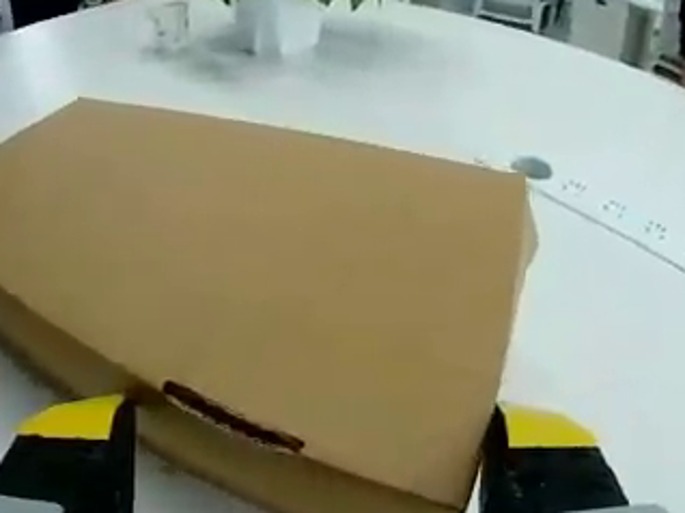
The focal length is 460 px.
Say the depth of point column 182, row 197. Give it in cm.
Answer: approximately 16.6 cm
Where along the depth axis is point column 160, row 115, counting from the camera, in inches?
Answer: approximately 8.8 in
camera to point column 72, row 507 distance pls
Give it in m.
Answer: approximately 0.063 m
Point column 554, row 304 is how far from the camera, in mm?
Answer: approximately 262 mm
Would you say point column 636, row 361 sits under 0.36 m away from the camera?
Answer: yes
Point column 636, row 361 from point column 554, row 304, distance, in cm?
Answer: approximately 6.5 cm
